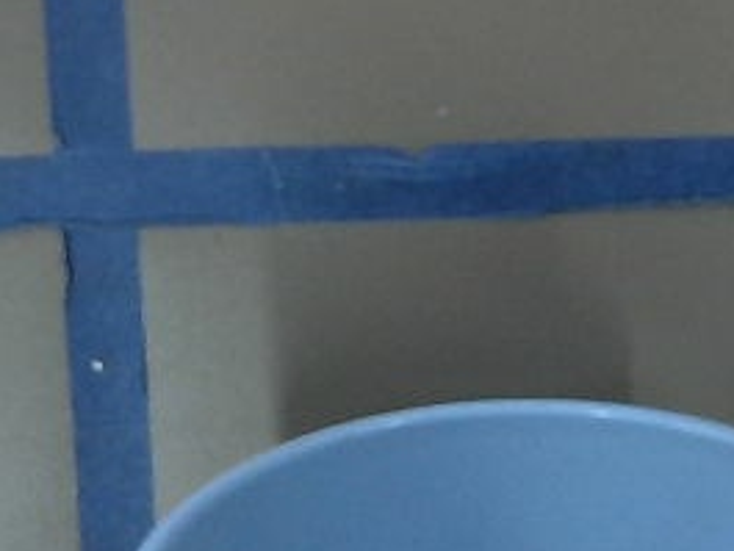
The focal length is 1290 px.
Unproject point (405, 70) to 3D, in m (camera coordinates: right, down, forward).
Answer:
(0.005, -0.025, 0.159)

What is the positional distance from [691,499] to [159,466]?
69mm

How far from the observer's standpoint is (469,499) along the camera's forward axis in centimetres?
15.1

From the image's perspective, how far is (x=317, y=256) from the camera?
16.4cm

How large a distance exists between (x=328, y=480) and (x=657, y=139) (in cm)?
5.8

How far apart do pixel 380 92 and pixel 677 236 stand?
0.042 metres

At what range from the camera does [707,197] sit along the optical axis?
0.160 metres

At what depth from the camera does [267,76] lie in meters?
0.160

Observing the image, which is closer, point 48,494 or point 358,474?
point 358,474

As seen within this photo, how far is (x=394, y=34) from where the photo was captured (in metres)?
0.158

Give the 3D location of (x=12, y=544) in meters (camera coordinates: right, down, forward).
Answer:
(-0.047, 0.036, 0.175)

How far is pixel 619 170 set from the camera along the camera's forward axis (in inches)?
6.28

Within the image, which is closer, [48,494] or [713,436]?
[713,436]

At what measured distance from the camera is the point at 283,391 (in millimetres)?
168

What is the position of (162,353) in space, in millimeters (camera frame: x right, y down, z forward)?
(-26, 10, 168)

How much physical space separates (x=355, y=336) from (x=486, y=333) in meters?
0.017

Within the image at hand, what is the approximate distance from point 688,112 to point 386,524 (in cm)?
6.2

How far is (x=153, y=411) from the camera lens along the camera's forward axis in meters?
0.170

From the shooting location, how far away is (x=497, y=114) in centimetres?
15.9

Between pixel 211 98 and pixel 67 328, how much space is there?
35 mm
